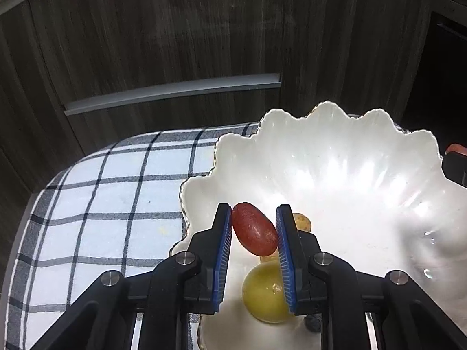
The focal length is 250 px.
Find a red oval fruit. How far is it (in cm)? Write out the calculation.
Pixel: (255, 232)
Edges: (240, 242), (266, 216)
Span in pixels = √((266 - 240)² + (242 - 216)²) = 37 px
Real span ≈ 1.7 cm
Depth = focal length × real span / span in pixels = 250 × 1.7 / 37 = 11.5 cm
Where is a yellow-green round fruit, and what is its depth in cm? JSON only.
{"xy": [264, 300], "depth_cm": 14.3}
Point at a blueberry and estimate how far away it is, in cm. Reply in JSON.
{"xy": [312, 320], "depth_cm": 15.2}
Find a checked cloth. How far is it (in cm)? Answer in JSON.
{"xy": [108, 212], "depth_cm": 23.9}
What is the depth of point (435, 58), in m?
0.496
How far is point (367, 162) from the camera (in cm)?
26.1
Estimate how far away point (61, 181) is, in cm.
26.4
